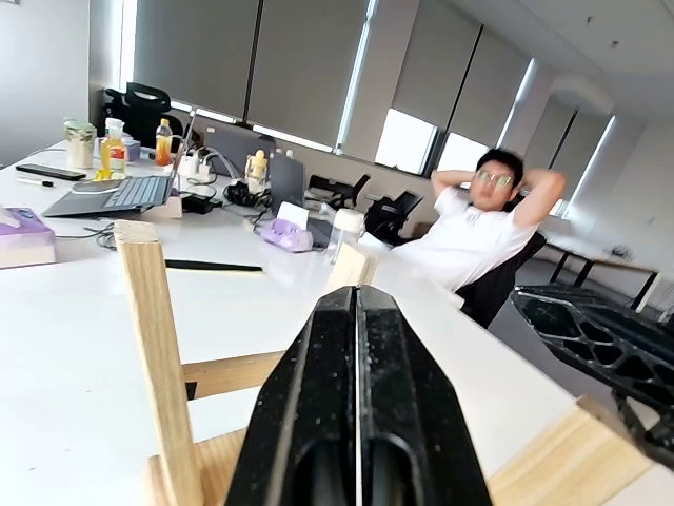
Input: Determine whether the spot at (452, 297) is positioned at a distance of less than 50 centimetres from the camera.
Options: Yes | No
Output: No
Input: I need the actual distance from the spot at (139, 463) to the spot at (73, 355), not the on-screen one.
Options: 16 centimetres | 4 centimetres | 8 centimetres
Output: 16 centimetres
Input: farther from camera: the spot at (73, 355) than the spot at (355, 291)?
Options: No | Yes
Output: Yes
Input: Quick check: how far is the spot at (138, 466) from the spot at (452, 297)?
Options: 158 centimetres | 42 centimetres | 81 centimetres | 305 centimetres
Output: 81 centimetres
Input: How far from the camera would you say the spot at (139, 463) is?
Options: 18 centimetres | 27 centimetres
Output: 27 centimetres
